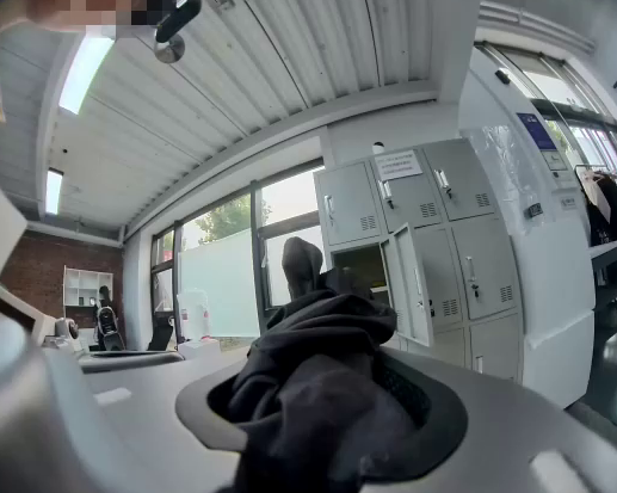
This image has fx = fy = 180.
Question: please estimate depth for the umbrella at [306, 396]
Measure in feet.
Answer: 0.2 ft

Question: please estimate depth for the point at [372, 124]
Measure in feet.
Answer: 4.5 ft

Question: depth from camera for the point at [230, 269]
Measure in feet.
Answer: 6.8 ft

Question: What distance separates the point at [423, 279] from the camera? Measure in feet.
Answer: 1.7 ft

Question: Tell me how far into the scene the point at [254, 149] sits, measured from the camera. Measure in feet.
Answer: 5.8 ft

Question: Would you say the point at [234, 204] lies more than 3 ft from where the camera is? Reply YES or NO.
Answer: YES

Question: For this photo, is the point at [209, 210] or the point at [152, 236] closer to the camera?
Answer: The point at [209, 210]

